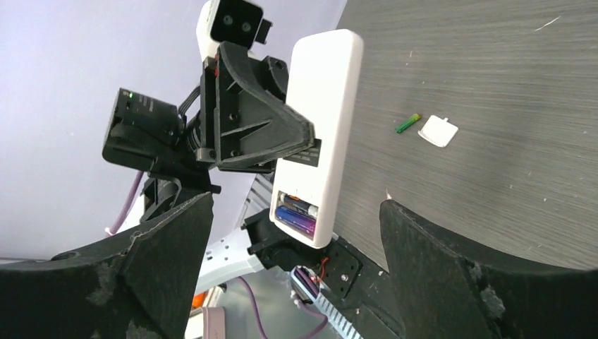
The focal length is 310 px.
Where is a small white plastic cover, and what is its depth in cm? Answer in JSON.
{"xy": [438, 131], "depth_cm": 43.8}
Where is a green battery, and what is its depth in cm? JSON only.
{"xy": [416, 116], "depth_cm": 46.5}
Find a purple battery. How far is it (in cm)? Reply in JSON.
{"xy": [287, 215], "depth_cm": 20.5}
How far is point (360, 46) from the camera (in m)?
0.17
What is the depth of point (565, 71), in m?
0.34
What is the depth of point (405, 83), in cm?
50.7
